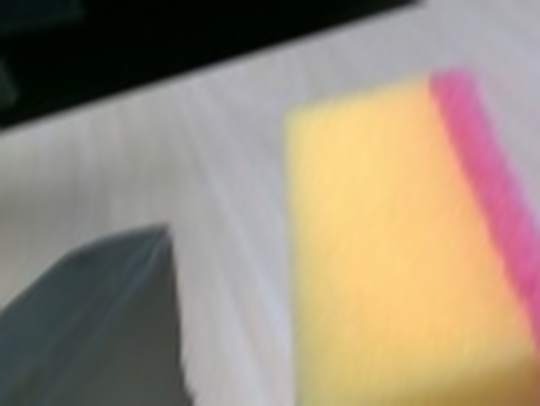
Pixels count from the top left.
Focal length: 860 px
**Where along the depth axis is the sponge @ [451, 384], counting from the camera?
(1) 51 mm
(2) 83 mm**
(2)

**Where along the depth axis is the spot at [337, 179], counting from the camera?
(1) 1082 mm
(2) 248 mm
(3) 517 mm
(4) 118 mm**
(4)

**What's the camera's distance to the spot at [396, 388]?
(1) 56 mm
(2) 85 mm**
(2)

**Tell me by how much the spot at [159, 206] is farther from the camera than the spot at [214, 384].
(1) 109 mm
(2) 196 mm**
(1)

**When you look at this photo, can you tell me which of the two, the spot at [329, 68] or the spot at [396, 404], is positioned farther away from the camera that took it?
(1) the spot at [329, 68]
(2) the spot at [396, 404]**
(1)

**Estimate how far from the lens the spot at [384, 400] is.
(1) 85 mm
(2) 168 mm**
(1)

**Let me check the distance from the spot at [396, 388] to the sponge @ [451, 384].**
6 mm

